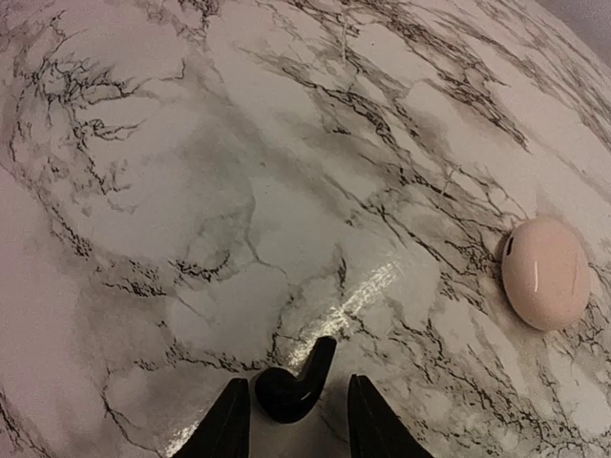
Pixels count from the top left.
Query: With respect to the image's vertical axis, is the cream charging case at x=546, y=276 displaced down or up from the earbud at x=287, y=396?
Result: up
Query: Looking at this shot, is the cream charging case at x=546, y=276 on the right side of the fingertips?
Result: yes
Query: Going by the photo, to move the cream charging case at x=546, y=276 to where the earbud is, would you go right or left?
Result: left
